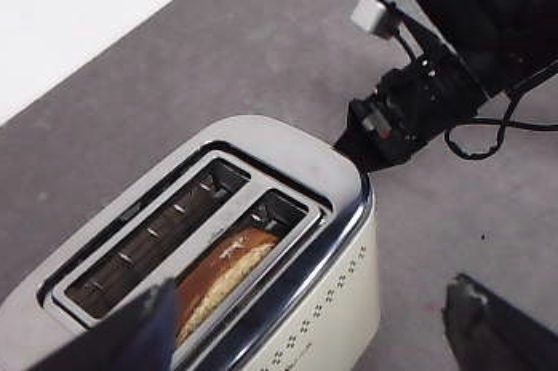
1. State which side of the image the bread should be moved toward to align with the gripper.
right
2. In the image, to move the toaster to the bread, is the direction down or up?
up
3. Which direction, right or left, takes the gripper closer to the toaster?
left
